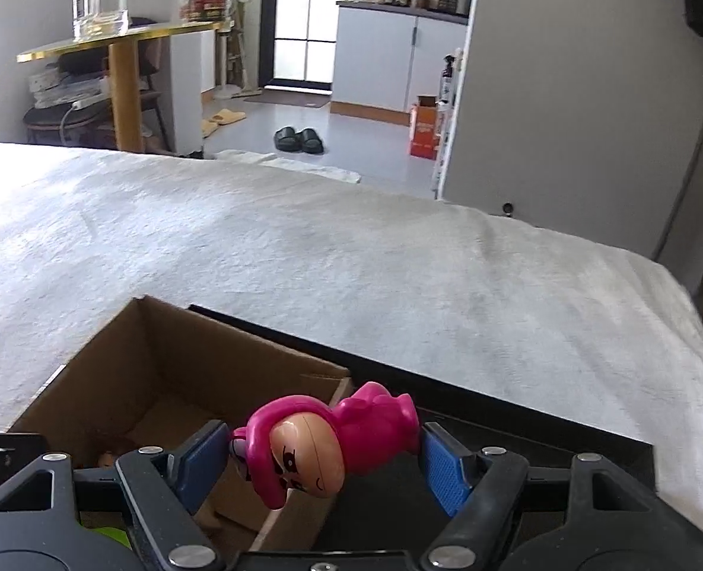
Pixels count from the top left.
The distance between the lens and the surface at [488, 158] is 1.496 m.
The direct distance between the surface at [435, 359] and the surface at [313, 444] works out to 0.298 m.
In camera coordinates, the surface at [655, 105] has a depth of 1.178 m.
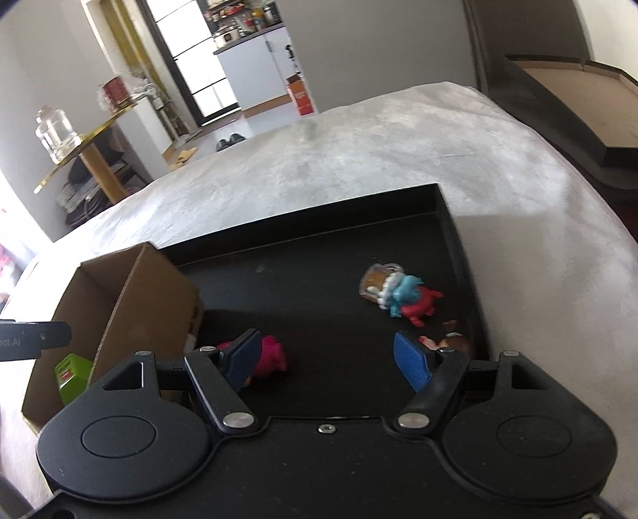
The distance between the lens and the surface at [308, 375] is 0.211 m.
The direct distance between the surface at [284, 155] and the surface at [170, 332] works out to 0.386 m.
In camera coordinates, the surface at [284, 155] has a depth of 0.508 m.
